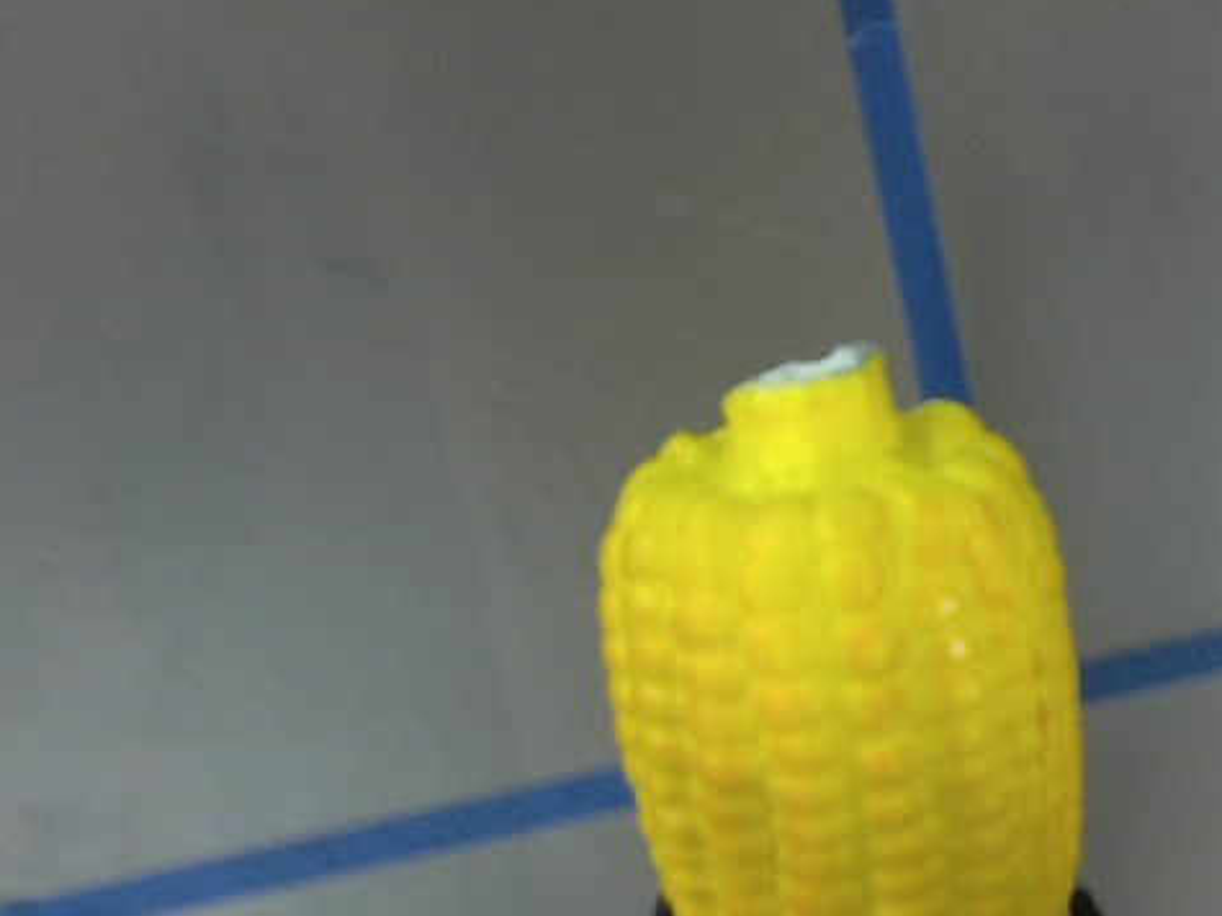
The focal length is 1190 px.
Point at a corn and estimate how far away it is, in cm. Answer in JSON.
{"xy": [839, 639], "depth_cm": 11.5}
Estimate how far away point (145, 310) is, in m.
0.225
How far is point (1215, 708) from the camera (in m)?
0.260
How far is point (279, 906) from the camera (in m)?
0.254
